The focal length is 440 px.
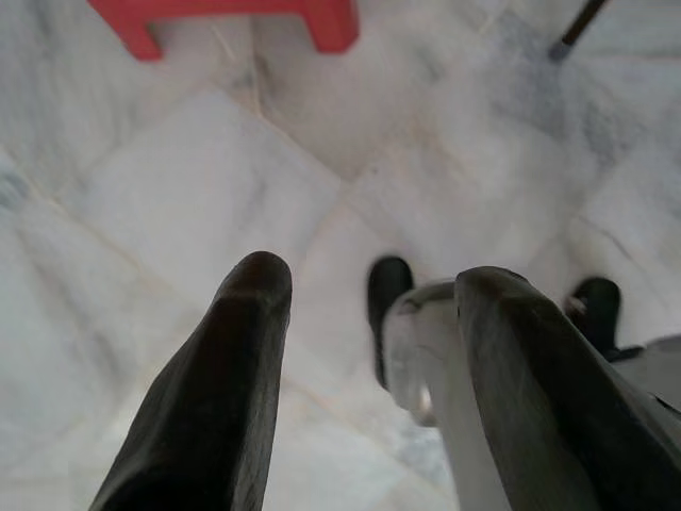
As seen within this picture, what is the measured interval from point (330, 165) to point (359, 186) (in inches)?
2.02

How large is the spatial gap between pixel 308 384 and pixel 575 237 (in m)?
0.440

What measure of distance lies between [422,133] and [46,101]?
55.3cm

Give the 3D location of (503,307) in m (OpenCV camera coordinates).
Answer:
(0.029, 0.009, 0.077)

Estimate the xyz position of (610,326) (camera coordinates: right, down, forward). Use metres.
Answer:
(0.369, 0.096, 0.595)

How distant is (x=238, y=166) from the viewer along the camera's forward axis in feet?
2.057

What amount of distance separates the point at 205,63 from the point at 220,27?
55 mm

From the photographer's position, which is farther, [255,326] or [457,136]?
[457,136]

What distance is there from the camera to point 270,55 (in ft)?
2.015

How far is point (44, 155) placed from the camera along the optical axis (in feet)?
2.107

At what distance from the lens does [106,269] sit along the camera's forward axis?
64.7cm

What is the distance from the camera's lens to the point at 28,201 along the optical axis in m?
0.649

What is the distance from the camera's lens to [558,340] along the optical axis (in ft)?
0.220

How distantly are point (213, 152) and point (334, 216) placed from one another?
199 mm

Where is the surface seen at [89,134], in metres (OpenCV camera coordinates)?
(-0.372, -0.180, 0.634)

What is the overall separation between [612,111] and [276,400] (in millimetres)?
689

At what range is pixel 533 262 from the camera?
0.621 metres

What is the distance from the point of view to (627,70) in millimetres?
602

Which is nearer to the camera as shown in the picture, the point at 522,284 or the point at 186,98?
the point at 522,284

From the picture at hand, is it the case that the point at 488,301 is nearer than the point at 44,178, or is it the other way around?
the point at 488,301

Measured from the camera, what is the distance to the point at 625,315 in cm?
62.0
